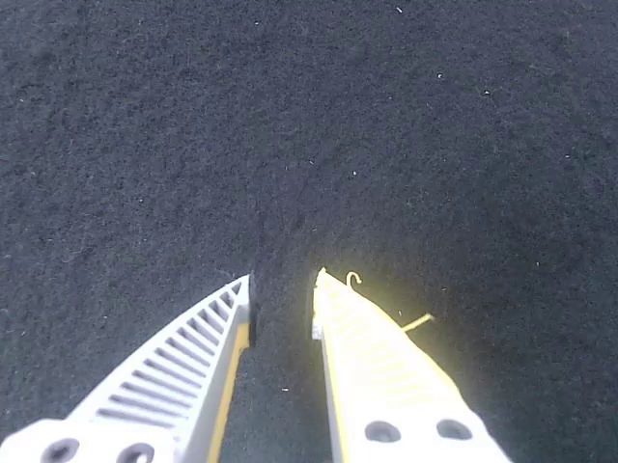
Operator: How far apart, point to point, are the surface at (101, 346) and the surface at (129, 224) in mm? Leave out the unit.
Robot: 48
Operator: I want the depth gap: how far behind the surface at (129, 224) is the surface at (528, 85) in mm? Leave out the unit.
Robot: 31
Operator: Give me the range from the camera to the surface at (62, 311). Answer in mm. Leave out the unit.
Robot: 165
